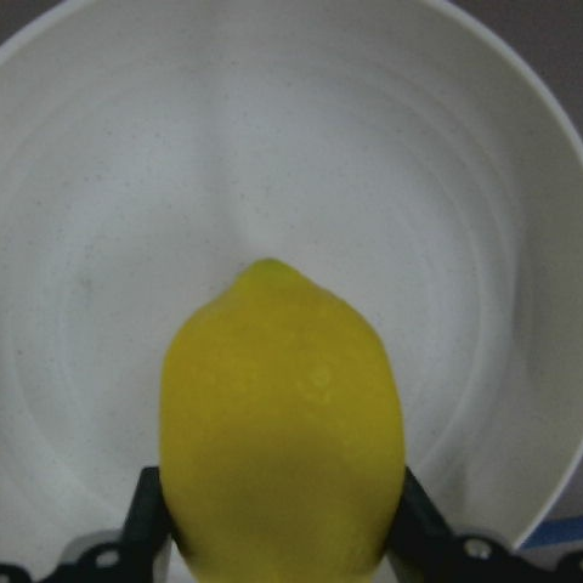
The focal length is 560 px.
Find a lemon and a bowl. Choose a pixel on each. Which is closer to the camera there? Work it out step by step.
Lemon: at (282, 443), depth: about 12.2 cm
Bowl: at (139, 148), depth: about 15.7 cm
Depths: 12.2 < 15.7
Answer: lemon
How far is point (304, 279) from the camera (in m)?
0.144
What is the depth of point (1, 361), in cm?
16.6
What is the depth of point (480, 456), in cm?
17.8
